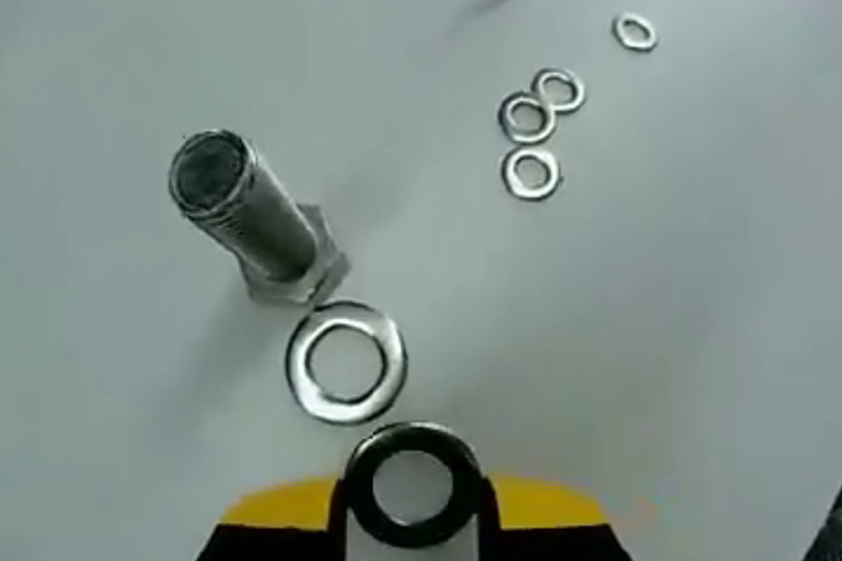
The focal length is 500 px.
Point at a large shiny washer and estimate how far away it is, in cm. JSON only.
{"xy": [343, 315], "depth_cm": 14.8}
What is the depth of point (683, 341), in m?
0.142
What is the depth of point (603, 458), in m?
0.134
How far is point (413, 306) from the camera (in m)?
0.149
